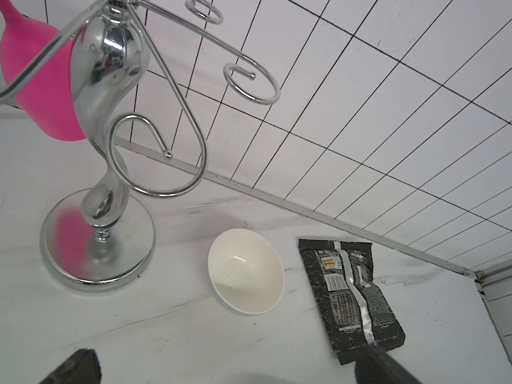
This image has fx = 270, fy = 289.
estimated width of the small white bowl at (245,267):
109 millimeters.
